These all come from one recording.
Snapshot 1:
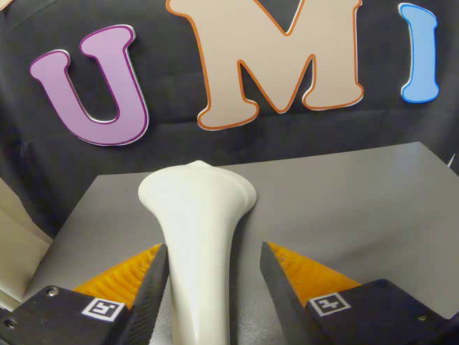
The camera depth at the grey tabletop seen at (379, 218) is 9 in.
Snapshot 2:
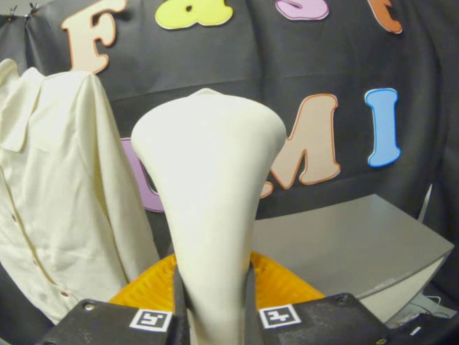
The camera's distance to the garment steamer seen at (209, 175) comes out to 4 in.
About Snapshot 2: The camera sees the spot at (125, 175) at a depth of 12 in.
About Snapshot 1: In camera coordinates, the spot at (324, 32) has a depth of 12 in.
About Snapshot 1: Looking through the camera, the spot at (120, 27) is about 12 in away.
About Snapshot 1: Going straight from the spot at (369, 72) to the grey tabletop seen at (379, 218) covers 14 in.
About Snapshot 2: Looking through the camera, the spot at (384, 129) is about 24 in away.
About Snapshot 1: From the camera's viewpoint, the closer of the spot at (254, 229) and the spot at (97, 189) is the spot at (254, 229).
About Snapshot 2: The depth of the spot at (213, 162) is 4 in.
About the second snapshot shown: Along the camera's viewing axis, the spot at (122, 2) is 18 in out.
